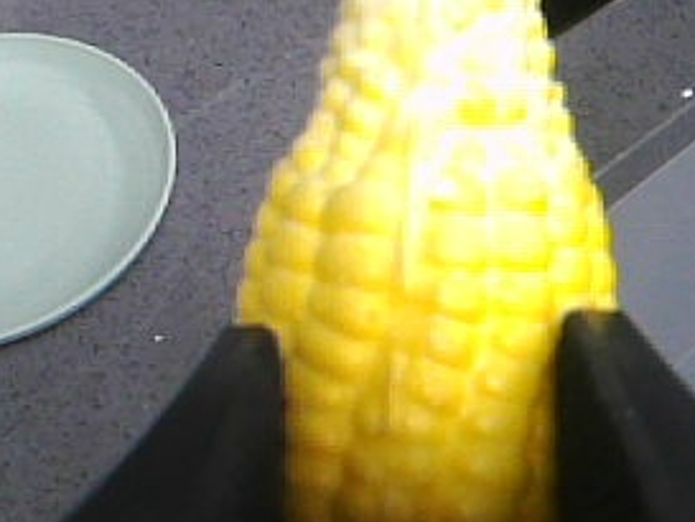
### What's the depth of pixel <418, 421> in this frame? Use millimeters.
111 mm

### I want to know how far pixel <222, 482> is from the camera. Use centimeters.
9.0 cm

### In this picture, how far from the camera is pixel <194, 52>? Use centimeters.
71.4 cm

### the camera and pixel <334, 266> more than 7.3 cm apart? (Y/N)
Y

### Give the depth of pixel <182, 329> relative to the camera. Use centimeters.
61.0 cm

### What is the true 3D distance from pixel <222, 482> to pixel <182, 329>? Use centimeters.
52.5 cm

